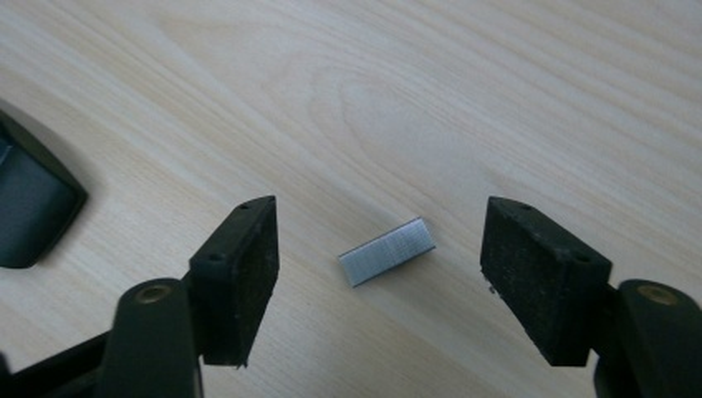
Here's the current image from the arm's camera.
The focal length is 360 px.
From the viewpoint of this photo, the spot at pixel (297, 50) is 16 cm away.
The real-world distance between the spot at pixel (436, 176) and the spot at pixel (361, 148) is approximately 3 cm.
From the viewpoint of this photo, the spot at pixel (83, 138) is 16 cm away.
The camera is separated from the spot at pixel (436, 176) by 15 cm.
The spot at pixel (63, 87) is at a depth of 16 cm.
The distance from the camera to the spot at pixel (222, 181) comes out to 15 cm.
The spot at pixel (567, 186) sits 14 cm from the camera.
